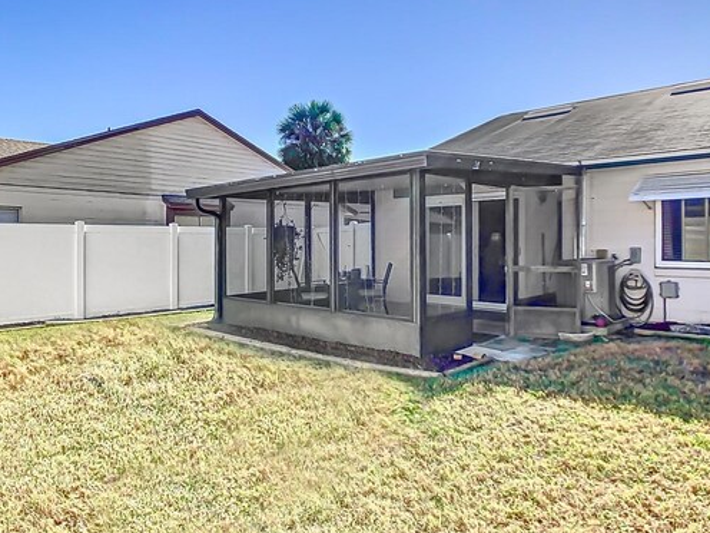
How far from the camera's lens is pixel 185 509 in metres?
4.10

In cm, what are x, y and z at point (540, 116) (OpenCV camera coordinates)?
(511, -411, 1488)

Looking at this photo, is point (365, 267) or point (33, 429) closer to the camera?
point (33, 429)

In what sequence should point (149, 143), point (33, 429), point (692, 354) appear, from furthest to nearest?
1. point (149, 143)
2. point (692, 354)
3. point (33, 429)

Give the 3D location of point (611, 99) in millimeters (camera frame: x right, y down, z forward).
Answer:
(6823, -4422, 14246)

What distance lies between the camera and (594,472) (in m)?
4.14

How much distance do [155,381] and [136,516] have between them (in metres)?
3.46

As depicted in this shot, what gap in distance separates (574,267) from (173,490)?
7235 mm

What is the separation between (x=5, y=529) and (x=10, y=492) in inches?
24.2

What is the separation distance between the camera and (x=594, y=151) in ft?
32.2

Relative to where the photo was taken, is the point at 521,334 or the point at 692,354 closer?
the point at 692,354

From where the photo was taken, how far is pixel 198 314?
13.1 m

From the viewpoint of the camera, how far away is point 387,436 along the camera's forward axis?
203 inches

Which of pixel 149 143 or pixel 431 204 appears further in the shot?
pixel 149 143

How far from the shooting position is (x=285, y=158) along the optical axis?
970 inches

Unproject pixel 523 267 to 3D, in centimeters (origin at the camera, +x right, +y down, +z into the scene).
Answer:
(289, 1, 921)

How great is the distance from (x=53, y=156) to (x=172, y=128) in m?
3.74

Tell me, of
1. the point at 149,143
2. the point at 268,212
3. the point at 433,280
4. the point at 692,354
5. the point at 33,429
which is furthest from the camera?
the point at 149,143

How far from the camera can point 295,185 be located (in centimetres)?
992

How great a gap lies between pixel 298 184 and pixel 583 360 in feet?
18.1

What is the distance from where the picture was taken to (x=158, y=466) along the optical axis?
16.0 feet

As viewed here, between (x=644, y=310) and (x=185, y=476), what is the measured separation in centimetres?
806

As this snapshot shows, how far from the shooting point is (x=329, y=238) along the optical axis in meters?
9.68
